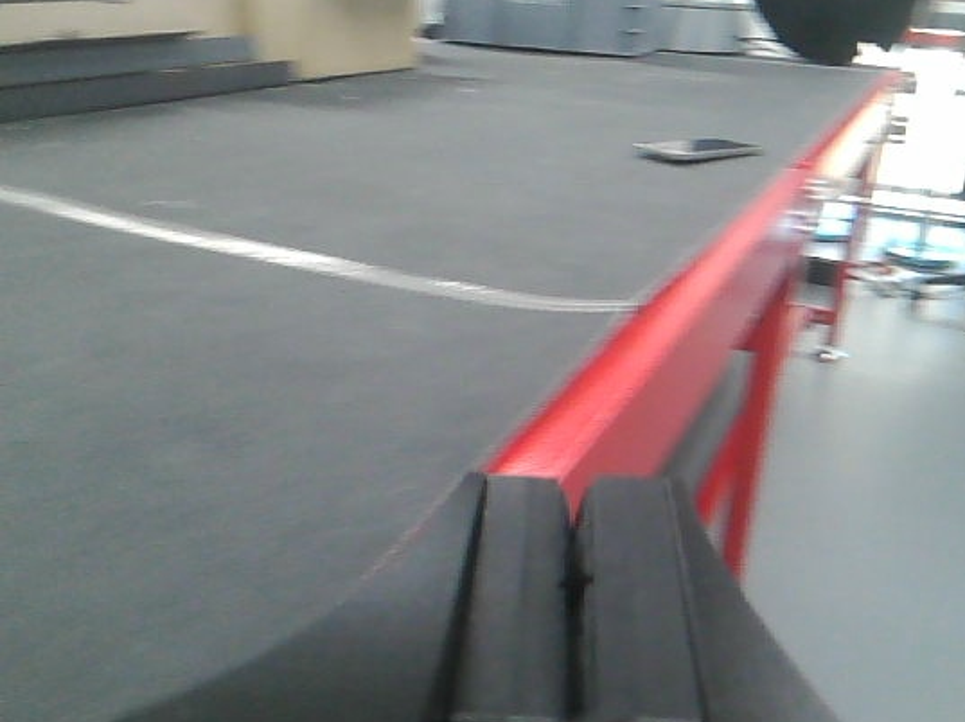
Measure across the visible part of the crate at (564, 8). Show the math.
Actual size ≈ 56.5 cm
Edges: (447, 2), (661, 14)
Apparent size = √((661 − 447)² + (14 − 2)²) = 214 px
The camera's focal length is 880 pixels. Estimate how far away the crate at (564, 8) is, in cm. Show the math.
Distance from the camera = focal length × actual size ÷ apparent size = 880 × 56.5 ÷ 214 = 232.3 cm
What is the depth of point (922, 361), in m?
2.38
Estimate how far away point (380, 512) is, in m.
0.37
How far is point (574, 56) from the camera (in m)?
2.26
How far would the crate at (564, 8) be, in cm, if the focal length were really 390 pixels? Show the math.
Distance from the camera = focal length × actual size ÷ apparent size = 390 × 56.5 ÷ 214 = 103.0 cm
